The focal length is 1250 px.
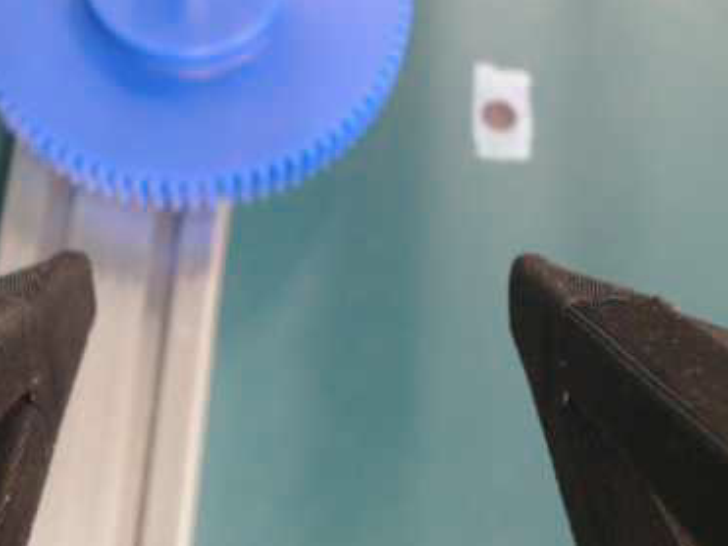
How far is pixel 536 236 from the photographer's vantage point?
38.2 centimetres

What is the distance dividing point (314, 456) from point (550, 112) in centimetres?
13.4

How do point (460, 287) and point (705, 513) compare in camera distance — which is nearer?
point (705, 513)

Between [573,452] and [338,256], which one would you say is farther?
[338,256]

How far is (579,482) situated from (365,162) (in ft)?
0.81

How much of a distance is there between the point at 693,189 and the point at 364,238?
4.16 inches

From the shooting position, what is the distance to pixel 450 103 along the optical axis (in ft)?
1.30

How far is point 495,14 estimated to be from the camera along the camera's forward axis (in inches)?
16.11

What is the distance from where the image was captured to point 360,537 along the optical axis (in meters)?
0.34

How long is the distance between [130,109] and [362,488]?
4.77 inches

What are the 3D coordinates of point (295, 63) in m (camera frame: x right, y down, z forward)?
(-0.018, -0.056, 0.332)

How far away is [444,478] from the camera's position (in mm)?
352

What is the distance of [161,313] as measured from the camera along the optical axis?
1.138 ft

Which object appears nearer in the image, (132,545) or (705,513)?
(705,513)

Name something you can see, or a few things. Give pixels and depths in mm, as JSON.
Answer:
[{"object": "small gear", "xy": [187, 67], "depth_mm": 324}]

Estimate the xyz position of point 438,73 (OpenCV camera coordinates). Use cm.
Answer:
(2.4, -6.4, 39.9)

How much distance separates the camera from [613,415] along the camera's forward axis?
13.1 cm

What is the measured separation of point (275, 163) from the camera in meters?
0.33
